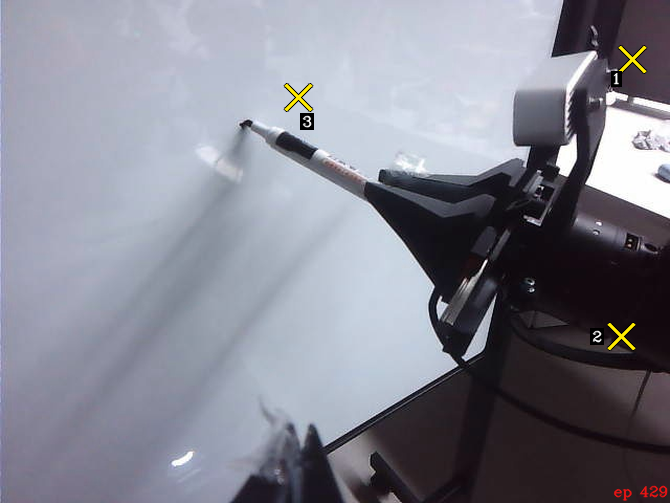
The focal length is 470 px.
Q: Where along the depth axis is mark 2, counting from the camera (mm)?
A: 239
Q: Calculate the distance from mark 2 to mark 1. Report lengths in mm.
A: 1846
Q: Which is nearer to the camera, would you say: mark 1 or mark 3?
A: mark 3
